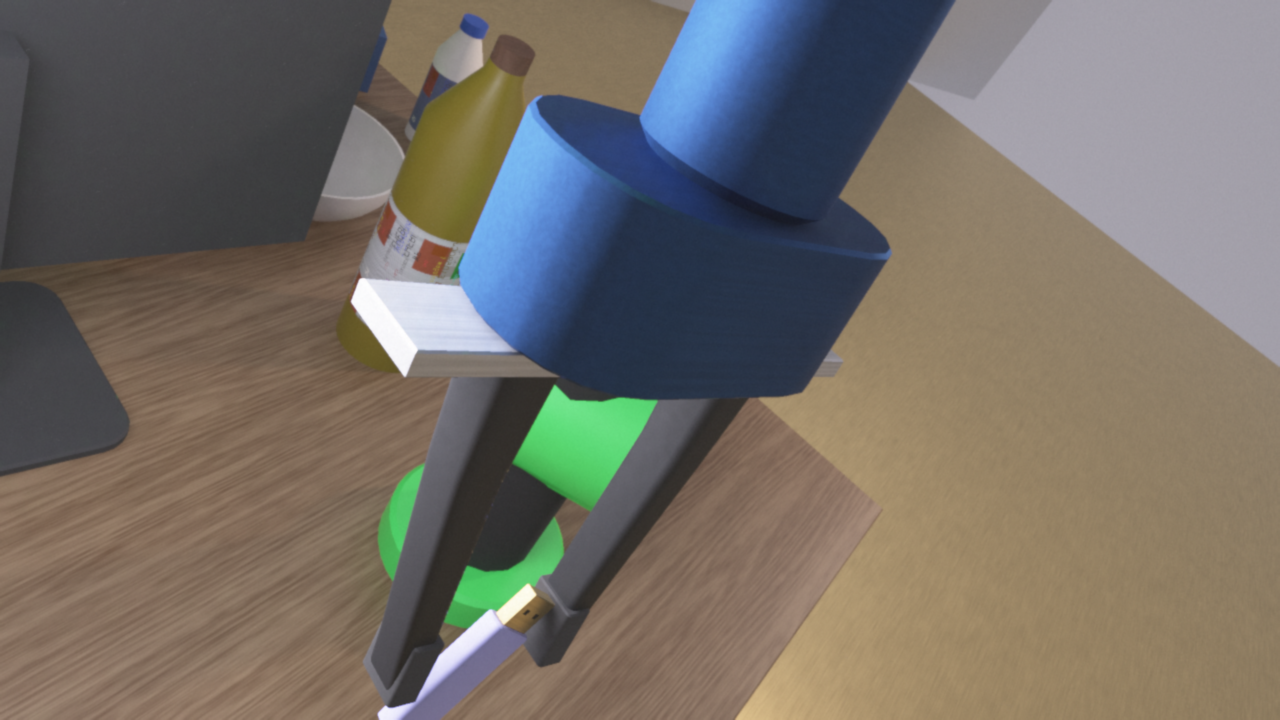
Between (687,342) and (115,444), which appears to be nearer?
(687,342)

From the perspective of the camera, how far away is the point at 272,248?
92.1cm

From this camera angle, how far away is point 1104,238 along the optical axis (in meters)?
4.791

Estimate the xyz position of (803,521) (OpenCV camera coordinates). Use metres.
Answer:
(0.168, 0.166, 1.014)

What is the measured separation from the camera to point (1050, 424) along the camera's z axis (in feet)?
9.787

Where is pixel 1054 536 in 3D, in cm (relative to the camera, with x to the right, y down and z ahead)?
(106.0, 45.1, 251.7)

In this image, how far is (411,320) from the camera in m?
0.177

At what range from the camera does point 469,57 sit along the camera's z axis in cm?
111.0

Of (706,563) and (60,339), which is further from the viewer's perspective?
(706,563)

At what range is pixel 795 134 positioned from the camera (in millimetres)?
181

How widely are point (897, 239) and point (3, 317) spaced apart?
3.093 metres

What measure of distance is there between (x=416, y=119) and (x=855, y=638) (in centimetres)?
128.1

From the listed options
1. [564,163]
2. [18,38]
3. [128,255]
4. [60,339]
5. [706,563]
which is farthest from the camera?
[706,563]

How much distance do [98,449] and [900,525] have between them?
1843 mm

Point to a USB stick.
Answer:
[475, 656]

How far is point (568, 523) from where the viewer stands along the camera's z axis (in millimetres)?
853

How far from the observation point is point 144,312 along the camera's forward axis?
794 millimetres

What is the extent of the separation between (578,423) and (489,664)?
35.8cm
